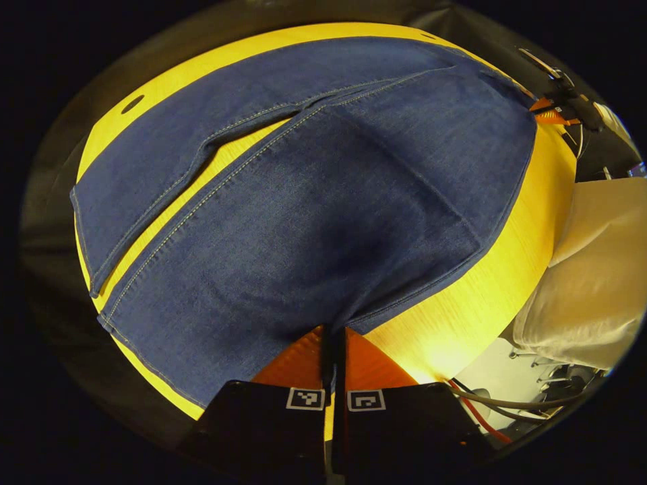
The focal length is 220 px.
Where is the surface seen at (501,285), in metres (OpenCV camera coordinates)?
(0.161, 0.044, 0.144)

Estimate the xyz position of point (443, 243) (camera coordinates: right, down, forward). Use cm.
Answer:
(9.0, 0.0, 14.3)

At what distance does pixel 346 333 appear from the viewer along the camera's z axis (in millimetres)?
123

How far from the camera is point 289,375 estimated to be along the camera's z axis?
0.081 meters

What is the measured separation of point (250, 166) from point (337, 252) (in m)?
0.103

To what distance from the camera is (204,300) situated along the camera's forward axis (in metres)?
0.135

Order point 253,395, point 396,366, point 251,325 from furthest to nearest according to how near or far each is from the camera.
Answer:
1. point 251,325
2. point 396,366
3. point 253,395

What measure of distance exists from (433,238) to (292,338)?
0.426 ft

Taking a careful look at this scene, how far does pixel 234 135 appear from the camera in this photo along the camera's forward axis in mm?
163

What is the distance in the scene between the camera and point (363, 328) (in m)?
0.135

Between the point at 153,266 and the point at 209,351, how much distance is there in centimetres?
9.2

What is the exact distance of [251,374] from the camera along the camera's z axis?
12.4 cm

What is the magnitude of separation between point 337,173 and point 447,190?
0.301 ft

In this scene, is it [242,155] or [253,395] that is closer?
[253,395]

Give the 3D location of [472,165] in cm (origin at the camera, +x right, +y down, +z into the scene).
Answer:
(13.9, -8.5, 15.7)

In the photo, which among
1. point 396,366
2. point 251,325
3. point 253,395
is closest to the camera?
point 253,395

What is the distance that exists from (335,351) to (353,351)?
0.013 m

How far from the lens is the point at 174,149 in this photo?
159mm

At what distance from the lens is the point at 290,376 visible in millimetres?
80

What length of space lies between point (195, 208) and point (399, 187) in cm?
16.1

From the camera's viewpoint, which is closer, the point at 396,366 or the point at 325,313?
the point at 396,366

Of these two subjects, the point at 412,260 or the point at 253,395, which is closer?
the point at 253,395

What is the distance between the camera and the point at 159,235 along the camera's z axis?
145mm
